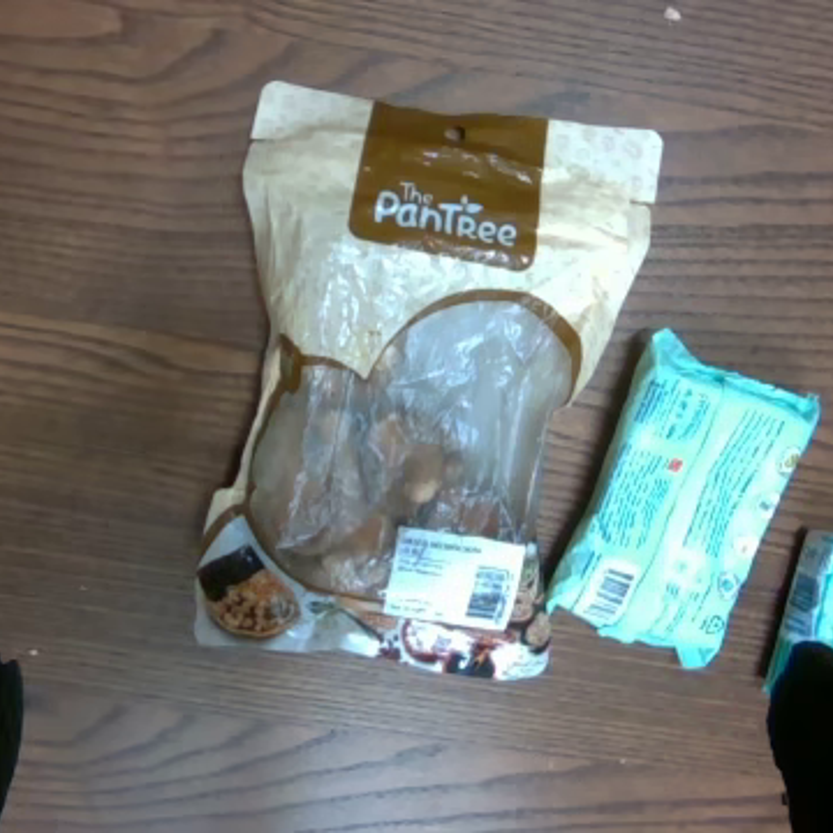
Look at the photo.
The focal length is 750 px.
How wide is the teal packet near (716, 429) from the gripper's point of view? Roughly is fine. 7 centimetres.
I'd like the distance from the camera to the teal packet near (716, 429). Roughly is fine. 29 centimetres.
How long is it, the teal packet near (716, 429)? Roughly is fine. 12 centimetres.
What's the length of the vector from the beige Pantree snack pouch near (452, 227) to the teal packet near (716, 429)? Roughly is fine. 13 centimetres.
